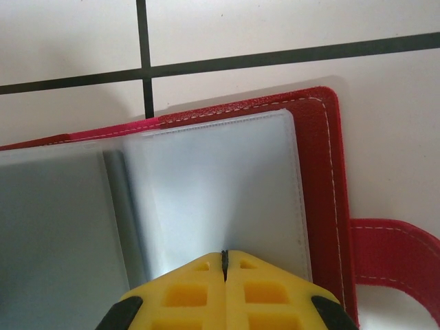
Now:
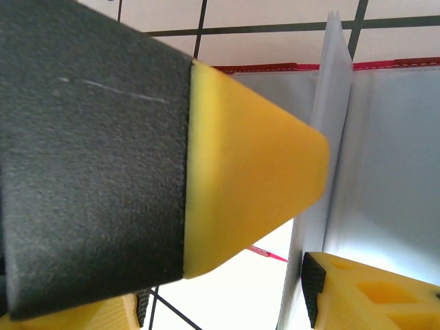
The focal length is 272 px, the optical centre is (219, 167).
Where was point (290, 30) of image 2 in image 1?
[78, 85]
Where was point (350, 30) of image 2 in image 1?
[141, 80]
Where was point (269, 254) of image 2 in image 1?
out of view
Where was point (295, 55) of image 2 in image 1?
[93, 116]
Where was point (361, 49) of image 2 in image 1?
[158, 102]
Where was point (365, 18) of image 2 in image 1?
[152, 65]
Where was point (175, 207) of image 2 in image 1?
out of view
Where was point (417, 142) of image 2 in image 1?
[241, 212]
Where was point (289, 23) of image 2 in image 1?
[73, 75]
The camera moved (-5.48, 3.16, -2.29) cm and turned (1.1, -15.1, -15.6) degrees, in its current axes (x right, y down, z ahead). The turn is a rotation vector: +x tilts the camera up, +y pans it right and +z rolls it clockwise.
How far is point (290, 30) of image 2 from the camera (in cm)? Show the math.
Same point in image 1: (78, 85)
Lens distortion: small
Corrected for the turn = (78, 85) rotated by (-1.1, 15.1, 15.6) degrees = (183, 74)
Parallax in x = 183 - 290 = -107 px
Pixels from centre = 183 - 219 = -36 px
Depth = (focal length * move right - pixels from centre * move ahead) / parallax = (272 * (-5.48) - (-36) * (-2.29)) / (-107) = (-1490.56 - 82.44) / (-107) = -1573 / (-107) = 14.7 cm
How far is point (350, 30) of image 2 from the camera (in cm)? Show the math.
Same point in image 1: (141, 80)
Lens distortion: small
Corrected for the turn = (141, 80) rotated by (-1.1, 15.1, 15.6) degrees = (238, 80)
Parallax in x = 238 - 350 = -112 px
Pixels from centre = 238 - 219 = 19 px
Depth = (focal length * move right - pixels from centre * move ahead) / parallax = (272 * (-5.48) - 19 * (-2.29)) / (-112) = (-1490.56 - (-43.51)) / (-112) = -1447.05 / (-112) = 12.9 cm
